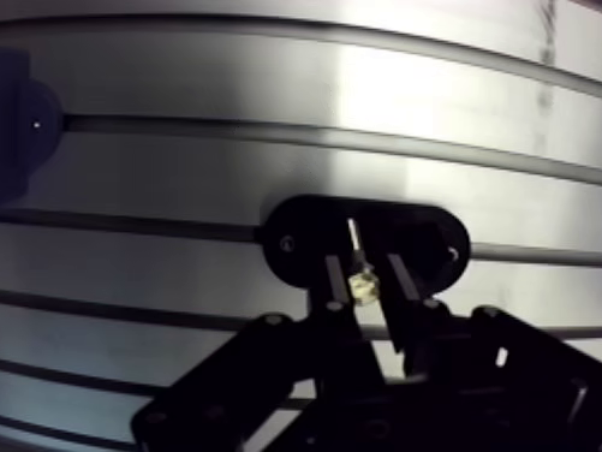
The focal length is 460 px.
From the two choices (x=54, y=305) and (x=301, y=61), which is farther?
(x=54, y=305)

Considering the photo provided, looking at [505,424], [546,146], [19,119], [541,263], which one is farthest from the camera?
[541,263]

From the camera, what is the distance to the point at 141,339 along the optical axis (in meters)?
0.24

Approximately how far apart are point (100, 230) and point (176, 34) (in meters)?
0.10

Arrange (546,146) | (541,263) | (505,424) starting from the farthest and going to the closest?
1. (541,263)
2. (546,146)
3. (505,424)

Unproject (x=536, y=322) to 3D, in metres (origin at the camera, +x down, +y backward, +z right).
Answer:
(0.058, -0.250, 0.144)

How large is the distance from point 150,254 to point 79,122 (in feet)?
0.25

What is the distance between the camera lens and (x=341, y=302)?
14.2cm

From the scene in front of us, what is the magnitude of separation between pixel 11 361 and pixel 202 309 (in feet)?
0.45

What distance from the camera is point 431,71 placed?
207 mm

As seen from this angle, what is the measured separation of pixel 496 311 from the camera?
132mm

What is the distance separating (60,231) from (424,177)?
0.19m

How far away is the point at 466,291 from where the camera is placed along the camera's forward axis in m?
0.24

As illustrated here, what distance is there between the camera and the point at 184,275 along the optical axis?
228mm

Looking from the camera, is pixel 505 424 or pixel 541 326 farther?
pixel 541 326

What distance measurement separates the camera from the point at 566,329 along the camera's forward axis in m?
0.26

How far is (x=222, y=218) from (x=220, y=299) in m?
0.04

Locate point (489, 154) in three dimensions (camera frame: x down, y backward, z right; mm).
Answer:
(-38, -227, 100)

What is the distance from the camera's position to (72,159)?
0.683 ft

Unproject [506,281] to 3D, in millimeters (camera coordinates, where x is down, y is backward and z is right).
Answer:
(31, -241, 116)

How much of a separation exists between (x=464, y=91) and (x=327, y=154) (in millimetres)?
76

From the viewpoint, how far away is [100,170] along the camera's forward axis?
21.1 cm

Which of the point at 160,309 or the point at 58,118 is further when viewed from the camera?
the point at 160,309
